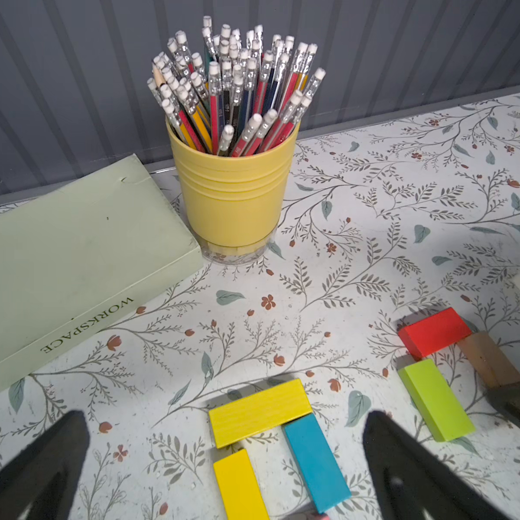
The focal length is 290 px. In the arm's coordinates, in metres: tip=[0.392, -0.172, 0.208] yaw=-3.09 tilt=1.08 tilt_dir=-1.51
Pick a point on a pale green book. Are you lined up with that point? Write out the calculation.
Pale green book: at (34, 278)
Where the gripper would land if lowered vertically: (226, 456)
Gap right in the picture ≈ -0.200 m
Gap up in the picture ≈ 0.147 m
Picture right, in the arm's axes = (cos(yaw), sin(yaw)) = (cos(-3.09), sin(-3.09)) = (-0.999, -0.052)
Picture up, in the arm's axes = (-sin(yaw), cos(yaw)) = (0.052, -0.999)
Move = gap right × picture right + gap up × picture up = -0.200 × (-0.999, -0.052) + 0.147 × (0.052, -0.999) = (0.207, -0.136) m
New position = tip + move = (0.392, -0.172) + (0.207, -0.136) = (0.599, -0.308) m
Distance to move = √(0.207² + (-0.136)²) = 0.248 m
Lined up (within 0.02 m)? 0.248 ≥ 0.02, so no
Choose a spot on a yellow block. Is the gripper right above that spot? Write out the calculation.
Yellow block: at (239, 419)
Where the gripper would land if lowered vertically: (226, 456)
Gap right in the picture ≈ 0.012 m
Gap up in the picture ≈ 0.026 m
Picture right, in the arm's axes = (cos(yaw), sin(yaw)) = (cos(-3.09), sin(-3.09)) = (-0.999, -0.052)
Picture up, in the arm's axes = (-sin(yaw), cos(yaw)) = (0.052, -0.999)
Move = gap right × picture right + gap up × picture up = 0.012 × (-0.999, -0.052) + 0.026 × (0.052, -0.999) = (-0.011, -0.027) m
New position = tip + move = (0.392, -0.172) + (-0.011, -0.027) = (0.381, -0.199) m
Distance to move = √((-0.011)² + (-0.027)²) = 0.029 m
Lined up (within 0.02 m)? 0.029 ≥ 0.02, so no
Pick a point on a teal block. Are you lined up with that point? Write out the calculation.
Teal block: at (320, 472)
Where the gripper would land if lowered vertically: (226, 456)
Gap right in the picture ≈ 0.077 m
Gap up in the picture ≈ -0.010 m
Picture right, in the arm's axes = (cos(yaw), sin(yaw)) = (cos(-3.09), sin(-3.09)) = (-0.999, -0.052)
Picture up, in the arm's axes = (-sin(yaw), cos(yaw)) = (0.052, -0.999)
Move = gap right × picture right + gap up × picture up = 0.077 × (-0.999, -0.052) + (-0.010) × (0.052, -0.999) = (-0.077, 0.006) m
New position = tip + move = (0.392, -0.172) + (-0.077, 0.006) = (0.315, -0.166) m
Distance to move = √((-0.077)² + 0.006²) = 0.077 m
Lined up (within 0.02 m)? 0.077 ≥ 0.02, so no
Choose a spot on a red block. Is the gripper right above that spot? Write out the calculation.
Red block: at (442, 329)
Where the gripper would land if lowered vertically: (226, 456)
Gap right in the picture ≈ 0.217 m
Gap up in the picture ≈ 0.100 m
Picture right, in the arm's axes = (cos(yaw), sin(yaw)) = (cos(-3.09), sin(-3.09)) = (-0.999, -0.052)
Picture up, in the arm's axes = (-sin(yaw), cos(yaw)) = (0.052, -0.999)
Move = gap right × picture right + gap up × picture up = 0.217 × (-0.999, -0.052) + 0.100 × (0.052, -0.999) = (-0.212, -0.111) m
New position = tip + move = (0.392, -0.172) + (-0.212, -0.111) = (0.180, -0.283) m
Distance to move = √((-0.212)² + (-0.111)²) = 0.239 m
Lined up (within 0.02 m)? 0.239 ≥ 0.02, so no
